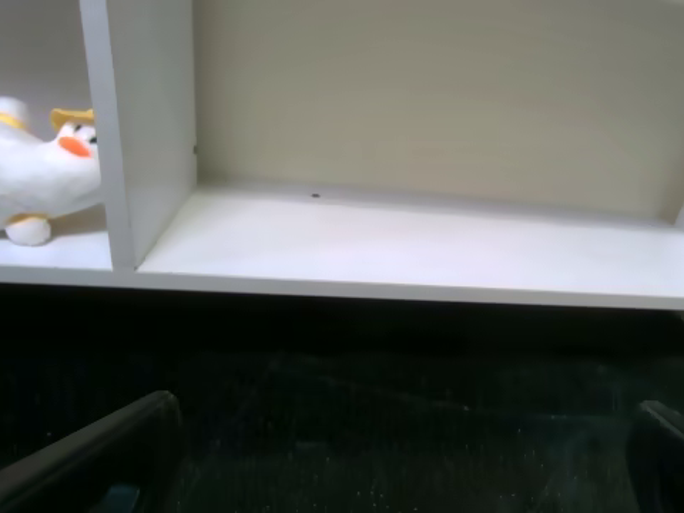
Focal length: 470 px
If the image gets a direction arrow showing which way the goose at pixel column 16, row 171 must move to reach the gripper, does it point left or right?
Right.
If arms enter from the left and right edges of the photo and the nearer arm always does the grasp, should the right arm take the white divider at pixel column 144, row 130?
No.
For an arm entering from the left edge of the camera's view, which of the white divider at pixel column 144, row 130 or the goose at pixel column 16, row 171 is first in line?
The goose.
